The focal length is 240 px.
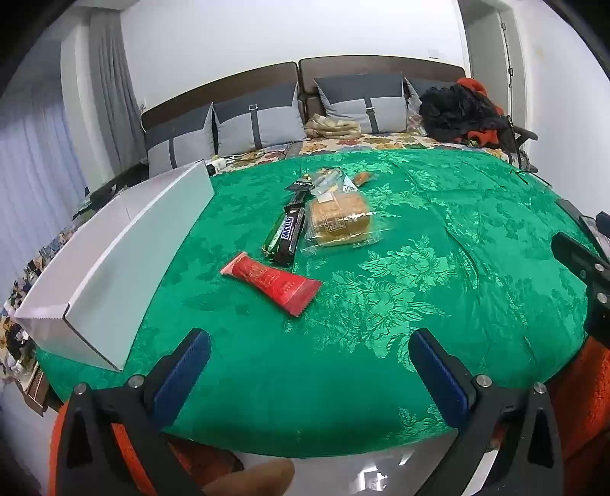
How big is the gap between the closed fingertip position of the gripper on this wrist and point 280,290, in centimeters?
11.2

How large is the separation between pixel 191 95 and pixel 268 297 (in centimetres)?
179.1

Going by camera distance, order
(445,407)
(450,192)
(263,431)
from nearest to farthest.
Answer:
(445,407), (263,431), (450,192)

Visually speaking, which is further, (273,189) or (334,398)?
(273,189)

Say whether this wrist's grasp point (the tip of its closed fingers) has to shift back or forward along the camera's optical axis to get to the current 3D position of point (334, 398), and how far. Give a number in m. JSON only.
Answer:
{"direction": "forward", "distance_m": 0.036}

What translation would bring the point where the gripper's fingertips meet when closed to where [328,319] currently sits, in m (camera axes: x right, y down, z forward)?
(0.021, 0.022, 0.097)

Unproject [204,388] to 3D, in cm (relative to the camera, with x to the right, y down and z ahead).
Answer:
(-9.7, 11.9, 18.4)

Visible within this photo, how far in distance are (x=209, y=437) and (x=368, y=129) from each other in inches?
60.86

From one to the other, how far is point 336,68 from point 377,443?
1.773 meters

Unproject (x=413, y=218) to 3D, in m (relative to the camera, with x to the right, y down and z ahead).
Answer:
(0.167, -0.070, 0.341)

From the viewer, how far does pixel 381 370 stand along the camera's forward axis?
7.00 inches

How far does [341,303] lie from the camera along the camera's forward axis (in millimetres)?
242

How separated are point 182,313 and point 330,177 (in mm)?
391

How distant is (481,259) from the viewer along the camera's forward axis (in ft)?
0.816

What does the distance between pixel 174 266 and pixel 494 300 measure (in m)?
0.455

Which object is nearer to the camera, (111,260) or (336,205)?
(111,260)

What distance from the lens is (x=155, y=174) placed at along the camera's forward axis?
53.16 inches

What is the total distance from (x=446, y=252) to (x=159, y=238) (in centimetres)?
42.3

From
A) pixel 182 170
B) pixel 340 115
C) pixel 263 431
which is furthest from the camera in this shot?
pixel 340 115

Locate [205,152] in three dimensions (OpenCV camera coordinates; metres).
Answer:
(-0.680, -0.733, 1.337)

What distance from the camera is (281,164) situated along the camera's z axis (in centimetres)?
67.5

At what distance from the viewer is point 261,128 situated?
49.06 inches

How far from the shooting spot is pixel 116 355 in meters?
0.193

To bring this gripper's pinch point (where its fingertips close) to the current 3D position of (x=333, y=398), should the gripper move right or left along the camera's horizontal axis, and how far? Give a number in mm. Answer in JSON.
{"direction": "right", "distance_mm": 21}

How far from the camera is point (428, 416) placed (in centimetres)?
13.7

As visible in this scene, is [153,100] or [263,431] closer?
[263,431]

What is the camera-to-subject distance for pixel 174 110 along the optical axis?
1288mm
